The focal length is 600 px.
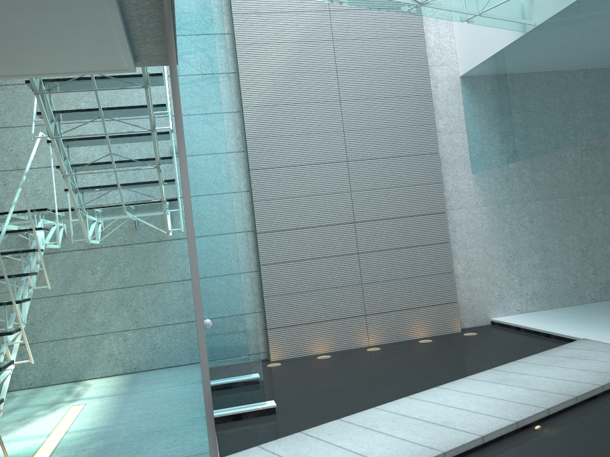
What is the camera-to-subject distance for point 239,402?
399 centimetres

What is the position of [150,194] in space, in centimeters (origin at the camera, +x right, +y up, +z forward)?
(-149, 33, 577)

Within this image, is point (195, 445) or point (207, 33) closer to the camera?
point (195, 445)

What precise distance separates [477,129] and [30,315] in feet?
15.6

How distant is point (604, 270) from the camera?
670 centimetres

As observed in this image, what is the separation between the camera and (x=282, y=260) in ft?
19.1

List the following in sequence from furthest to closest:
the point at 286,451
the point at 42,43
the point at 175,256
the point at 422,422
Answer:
the point at 175,256, the point at 422,422, the point at 286,451, the point at 42,43

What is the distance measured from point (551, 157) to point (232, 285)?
14.2ft

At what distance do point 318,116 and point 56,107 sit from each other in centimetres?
251

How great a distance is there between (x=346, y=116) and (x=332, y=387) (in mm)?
2782

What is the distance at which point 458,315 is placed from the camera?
614cm

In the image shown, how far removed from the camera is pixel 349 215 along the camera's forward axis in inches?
235

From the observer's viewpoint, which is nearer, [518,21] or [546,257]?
[518,21]

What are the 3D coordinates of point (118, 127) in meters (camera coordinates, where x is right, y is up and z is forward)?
(-1.80, 0.97, 5.74)

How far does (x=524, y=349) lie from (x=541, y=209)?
84.6 inches

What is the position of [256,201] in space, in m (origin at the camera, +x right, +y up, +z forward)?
(-0.47, 0.26, 5.80)

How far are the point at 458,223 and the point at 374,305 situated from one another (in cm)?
133

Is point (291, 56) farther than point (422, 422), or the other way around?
point (291, 56)

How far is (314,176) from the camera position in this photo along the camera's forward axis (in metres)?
5.92

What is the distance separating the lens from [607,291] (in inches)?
264

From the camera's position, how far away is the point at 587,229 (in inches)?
263

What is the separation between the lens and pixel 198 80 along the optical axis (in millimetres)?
4025

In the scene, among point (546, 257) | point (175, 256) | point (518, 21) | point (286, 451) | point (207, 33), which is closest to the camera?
point (286, 451)
